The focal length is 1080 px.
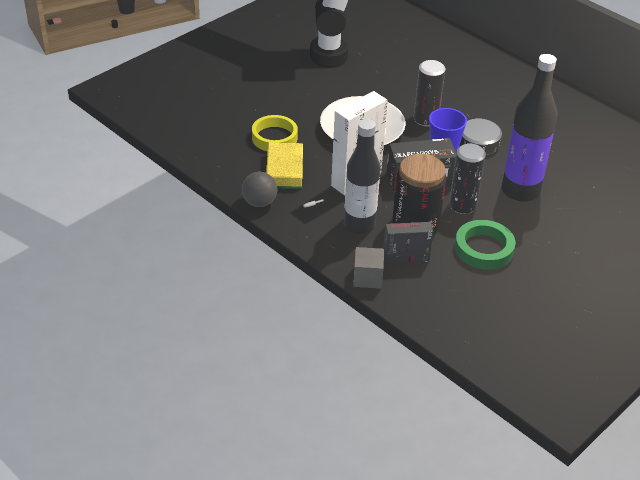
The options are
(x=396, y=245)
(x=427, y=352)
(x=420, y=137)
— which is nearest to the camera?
(x=427, y=352)

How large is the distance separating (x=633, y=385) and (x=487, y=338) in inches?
9.71

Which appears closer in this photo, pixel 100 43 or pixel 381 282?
pixel 381 282

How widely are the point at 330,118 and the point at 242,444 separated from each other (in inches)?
30.47

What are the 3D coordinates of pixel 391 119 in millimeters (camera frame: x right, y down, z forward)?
(148, -250, 2244)

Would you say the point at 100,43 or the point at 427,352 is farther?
the point at 100,43

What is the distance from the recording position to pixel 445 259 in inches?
77.20

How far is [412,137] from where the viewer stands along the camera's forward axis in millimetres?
2222

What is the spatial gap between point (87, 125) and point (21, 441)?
1.177 metres

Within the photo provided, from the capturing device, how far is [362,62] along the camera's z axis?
2417 millimetres

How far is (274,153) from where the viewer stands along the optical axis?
6.956 ft

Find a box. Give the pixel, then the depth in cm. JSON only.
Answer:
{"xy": [407, 242], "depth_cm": 191.7}

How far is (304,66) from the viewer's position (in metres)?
2.398

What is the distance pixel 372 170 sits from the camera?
190.9 cm

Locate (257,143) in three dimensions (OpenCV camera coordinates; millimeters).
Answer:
(-126, -194, 2177)

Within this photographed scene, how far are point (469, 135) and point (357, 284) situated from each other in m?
0.463

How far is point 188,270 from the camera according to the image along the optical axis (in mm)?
2858

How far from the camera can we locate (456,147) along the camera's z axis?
215.4cm
